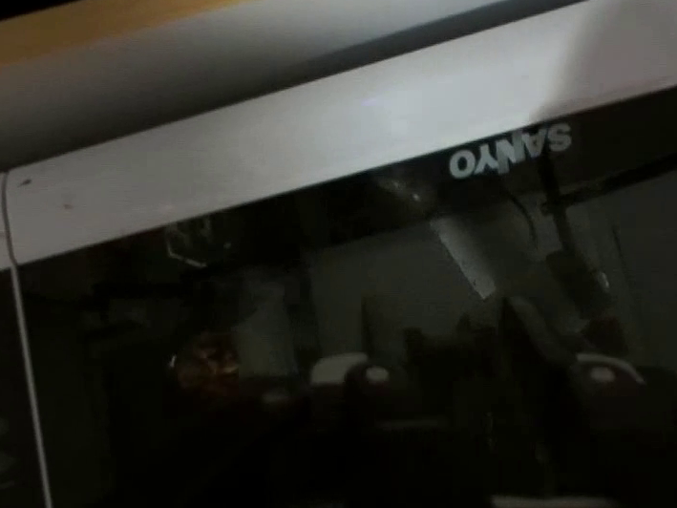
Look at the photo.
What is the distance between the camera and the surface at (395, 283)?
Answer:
about 26.1 centimetres
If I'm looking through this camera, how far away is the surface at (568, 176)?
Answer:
about 25.9 centimetres
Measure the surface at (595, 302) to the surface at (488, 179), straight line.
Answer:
about 5.9 centimetres
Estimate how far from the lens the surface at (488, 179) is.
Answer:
about 26.0 centimetres
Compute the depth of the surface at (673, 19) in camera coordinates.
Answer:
about 25.3 centimetres
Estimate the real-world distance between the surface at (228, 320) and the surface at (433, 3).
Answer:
about 14.5 centimetres
